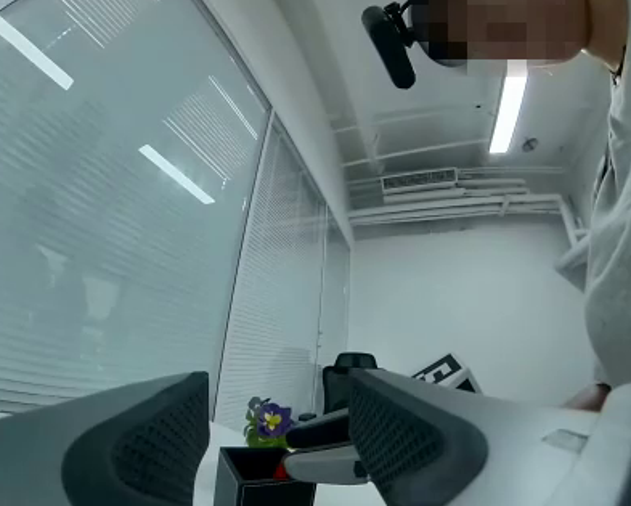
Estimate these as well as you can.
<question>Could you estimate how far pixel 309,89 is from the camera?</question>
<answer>205.4cm</answer>
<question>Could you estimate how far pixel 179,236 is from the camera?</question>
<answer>68.7cm</answer>
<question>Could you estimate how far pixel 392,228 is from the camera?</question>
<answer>338.1cm</answer>
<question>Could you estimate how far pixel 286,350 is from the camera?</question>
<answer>131.2cm</answer>
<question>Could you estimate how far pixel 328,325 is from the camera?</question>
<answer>210.7cm</answer>
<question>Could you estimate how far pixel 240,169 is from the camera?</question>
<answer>101.9cm</answer>
